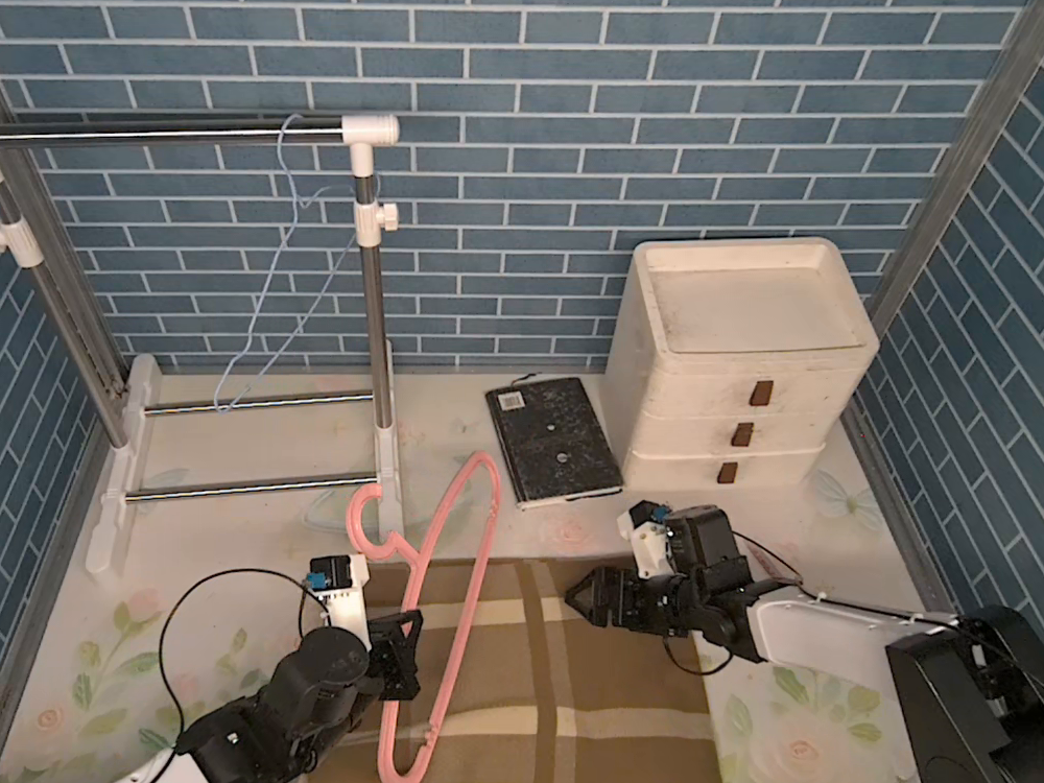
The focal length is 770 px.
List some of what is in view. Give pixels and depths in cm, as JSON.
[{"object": "white drawer cabinet", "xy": [735, 361], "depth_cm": 90.4}, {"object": "black notebook", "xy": [555, 445], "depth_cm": 111.2}, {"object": "metal clothes rack", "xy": [127, 402], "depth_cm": 114.2}]
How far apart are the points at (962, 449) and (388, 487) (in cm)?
75.1
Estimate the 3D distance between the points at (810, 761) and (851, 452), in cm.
48.9
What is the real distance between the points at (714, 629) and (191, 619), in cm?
62.3
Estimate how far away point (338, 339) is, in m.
1.227
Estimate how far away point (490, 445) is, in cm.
113.3
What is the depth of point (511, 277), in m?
1.128
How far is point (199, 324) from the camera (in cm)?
119.9
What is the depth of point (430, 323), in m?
1.203
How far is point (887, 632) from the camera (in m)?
0.537
